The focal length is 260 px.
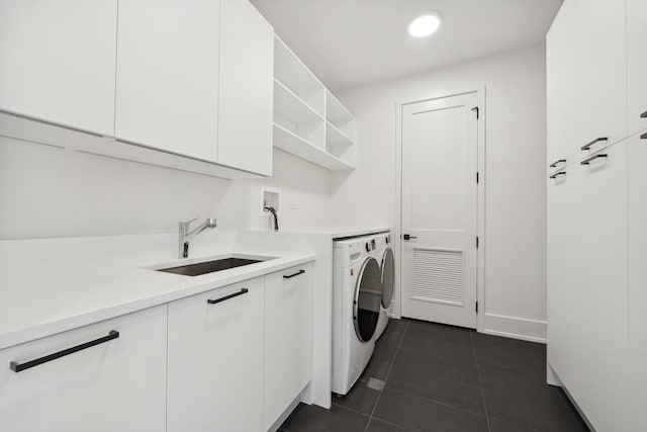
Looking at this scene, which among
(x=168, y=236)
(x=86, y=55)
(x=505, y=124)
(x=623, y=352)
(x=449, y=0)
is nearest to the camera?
(x=86, y=55)

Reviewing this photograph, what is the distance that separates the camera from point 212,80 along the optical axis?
125cm

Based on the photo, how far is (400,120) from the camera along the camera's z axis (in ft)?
9.45

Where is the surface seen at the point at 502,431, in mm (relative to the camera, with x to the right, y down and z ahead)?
(898, 1078, 1312)

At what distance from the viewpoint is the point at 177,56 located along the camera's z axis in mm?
1088

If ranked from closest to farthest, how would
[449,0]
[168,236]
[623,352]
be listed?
[623,352]
[168,236]
[449,0]

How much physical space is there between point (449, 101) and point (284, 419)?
2976 millimetres

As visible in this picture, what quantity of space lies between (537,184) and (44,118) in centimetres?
314

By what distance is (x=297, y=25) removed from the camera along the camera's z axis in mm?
2104

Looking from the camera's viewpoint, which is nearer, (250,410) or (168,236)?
(250,410)

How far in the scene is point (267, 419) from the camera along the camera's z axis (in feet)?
3.81

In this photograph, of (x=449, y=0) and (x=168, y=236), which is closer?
(x=168, y=236)

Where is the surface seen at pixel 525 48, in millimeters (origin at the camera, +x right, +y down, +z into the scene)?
(1843, -1533, 2395)

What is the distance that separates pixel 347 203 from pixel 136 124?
7.83ft

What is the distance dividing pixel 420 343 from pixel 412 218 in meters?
1.21

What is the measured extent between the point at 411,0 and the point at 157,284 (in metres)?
2.32

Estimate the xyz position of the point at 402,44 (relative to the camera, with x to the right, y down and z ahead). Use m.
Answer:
(0.70, -1.52, 2.32)

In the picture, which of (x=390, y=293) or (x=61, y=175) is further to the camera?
(x=390, y=293)

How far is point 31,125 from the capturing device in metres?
0.80

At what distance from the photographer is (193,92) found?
1154 millimetres

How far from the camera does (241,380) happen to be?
1.03m

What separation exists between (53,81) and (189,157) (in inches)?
18.4

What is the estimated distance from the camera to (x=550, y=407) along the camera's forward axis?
1.48 metres
